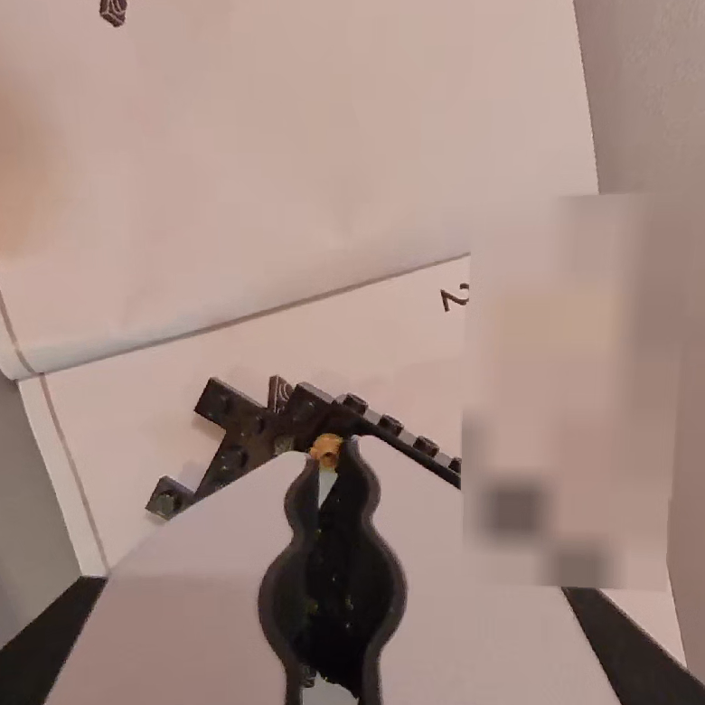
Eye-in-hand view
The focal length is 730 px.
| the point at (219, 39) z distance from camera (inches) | 6.2 |
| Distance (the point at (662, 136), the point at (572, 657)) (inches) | 4.1 |
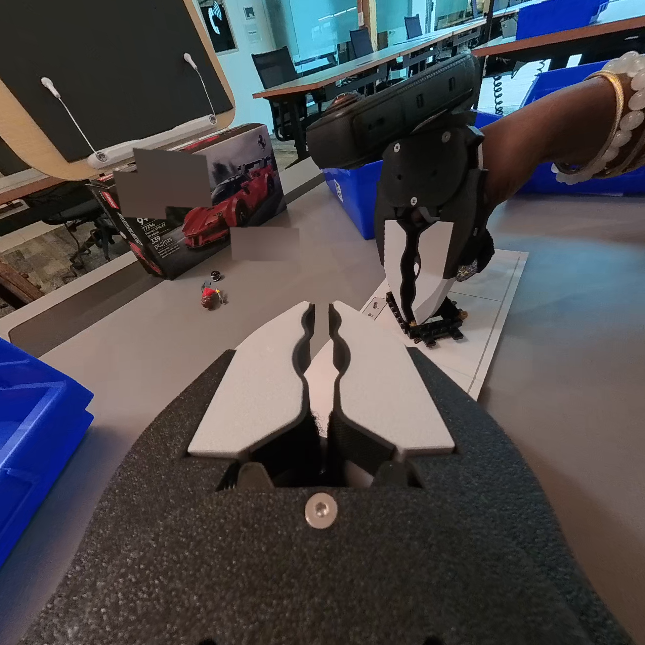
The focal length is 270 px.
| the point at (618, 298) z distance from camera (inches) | 9.4 |
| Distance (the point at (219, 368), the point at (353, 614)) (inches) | 2.7 |
